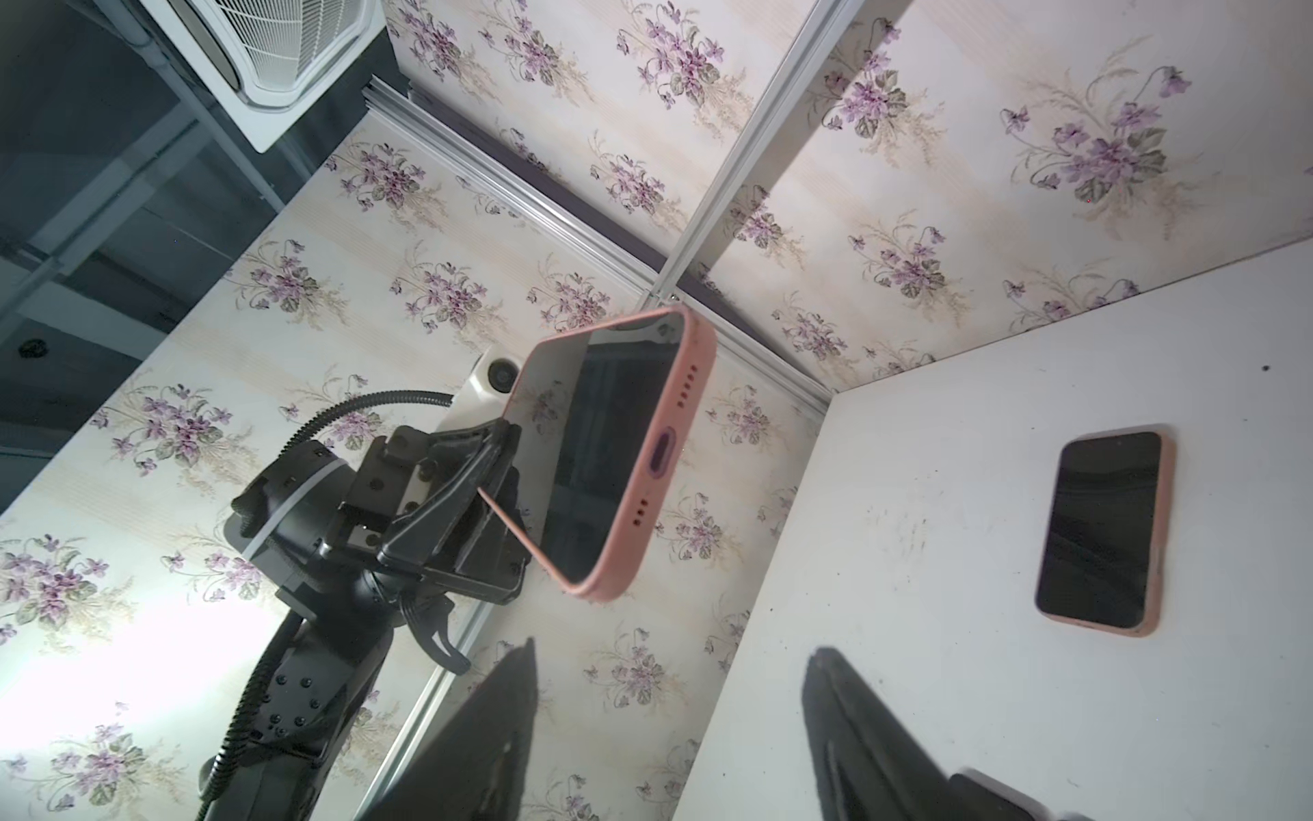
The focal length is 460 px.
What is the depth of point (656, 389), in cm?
13.3
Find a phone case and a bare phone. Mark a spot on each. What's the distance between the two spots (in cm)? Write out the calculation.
Phone case: at (690, 380), depth ≈ 13.2 cm
Bare phone: at (1101, 571), depth ≈ 34.1 cm
Difference across the image ≈ 33.8 cm
Depth difference = 34.1 − 13.2 = 20.9 cm
Distance = √(difference across the image² + depth difference²) = √(33.8² + 20.9²) = 39.7 cm
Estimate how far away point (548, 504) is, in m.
0.157
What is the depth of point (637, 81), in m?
0.602
